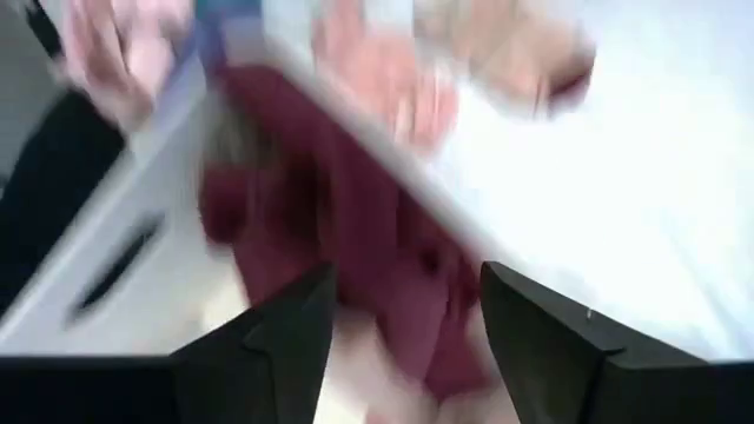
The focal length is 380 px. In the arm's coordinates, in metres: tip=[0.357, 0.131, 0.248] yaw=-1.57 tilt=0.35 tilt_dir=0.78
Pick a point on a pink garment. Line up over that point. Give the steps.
Pink garment: at (121, 33)
Spot straight below the gripper: (437, 231)
Gap right in the picture ≈ -0.289 m
Gap up in the picture ≈ 0.147 m
Picture right, in the arm's axes = (cos(yaw), sin(yaw)) = (cos(-1.57), sin(-1.57)) = (0.001, -1.000)
Picture up, in the arm's axes = (-sin(yaw), cos(yaw)) = (1.000, 0.001)
Move = gap right × picture right + gap up × picture up = -0.289 × (0.001, -1.000) + 0.147 × (1.000, 0.001) = (0.147, 0.289) m
New position = tip + move = (0.357, 0.131) + (0.147, 0.289) = (0.504, 0.420) m
Length of the move = √(0.147² + 0.289²) = 0.324 m
Already lined up (within 0.02 m)? 0.324 ≥ 0.02, so no
